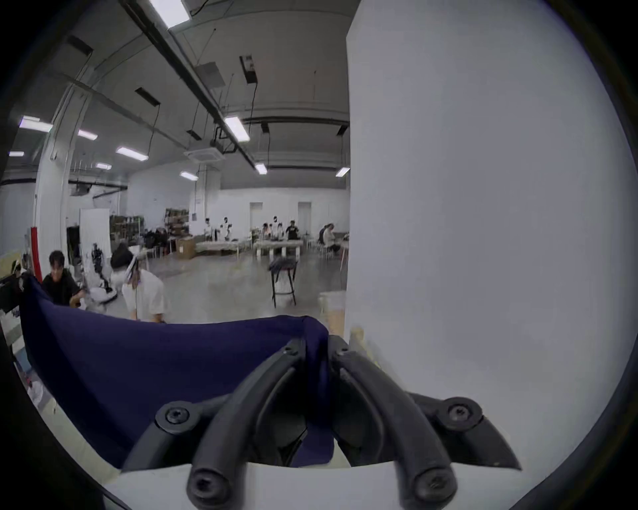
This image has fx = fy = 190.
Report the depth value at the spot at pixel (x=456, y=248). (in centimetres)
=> 36.9 cm
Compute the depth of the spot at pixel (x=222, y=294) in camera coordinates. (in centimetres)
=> 335.8 cm
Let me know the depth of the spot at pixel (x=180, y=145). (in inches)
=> 192.5 in
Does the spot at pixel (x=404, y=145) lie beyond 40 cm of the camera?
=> yes
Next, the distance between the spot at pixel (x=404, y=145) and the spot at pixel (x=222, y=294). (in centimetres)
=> 374.7 cm
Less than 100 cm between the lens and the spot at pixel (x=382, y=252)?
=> yes
